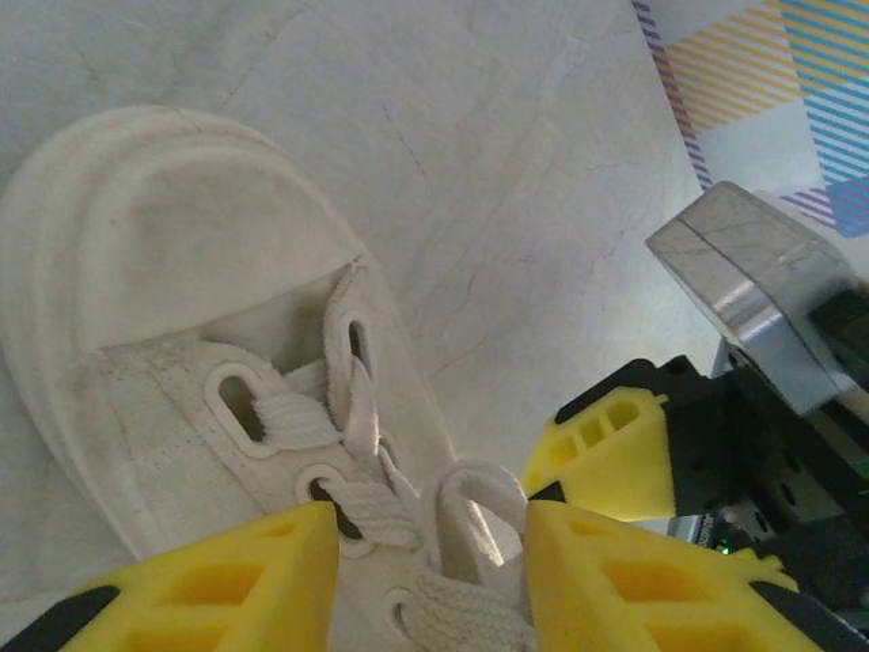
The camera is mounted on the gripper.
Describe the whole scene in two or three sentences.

A pale, off-white lace-up shoe sits on a light, marbled surface, with yellow gripper fingers reaching in from the bottom edge. On the right are another yellow part, black mechanical pieces and a silvery metallic block. A patterned area with striped squares in yellow, blue and purple fills the top right corner.

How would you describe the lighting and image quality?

Soft, dim light; slightly grainy

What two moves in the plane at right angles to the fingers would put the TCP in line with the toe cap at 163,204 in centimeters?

5.5 centimetres left; 4.7 centimetres up

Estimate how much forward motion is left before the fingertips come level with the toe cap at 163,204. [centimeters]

4.2 centimetres

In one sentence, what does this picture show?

A close-up view of an off-white lace-up shoe on a pale surface, with yellow gripper fingers in front of it and black and yellow mechanical parts to the right.

